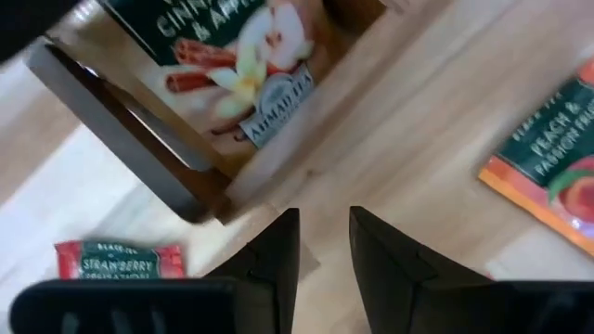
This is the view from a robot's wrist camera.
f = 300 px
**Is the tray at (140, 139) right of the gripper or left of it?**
left

